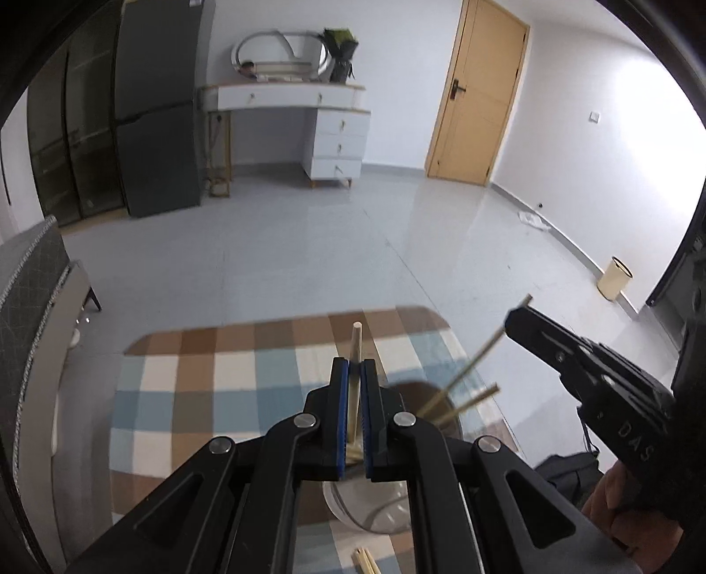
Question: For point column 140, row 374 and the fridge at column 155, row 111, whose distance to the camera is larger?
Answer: The fridge at column 155, row 111.

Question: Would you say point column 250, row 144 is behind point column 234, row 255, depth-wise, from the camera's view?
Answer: Yes.

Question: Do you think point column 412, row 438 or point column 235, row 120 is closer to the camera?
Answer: Point column 412, row 438.

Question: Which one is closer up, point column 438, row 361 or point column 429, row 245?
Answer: Point column 438, row 361.

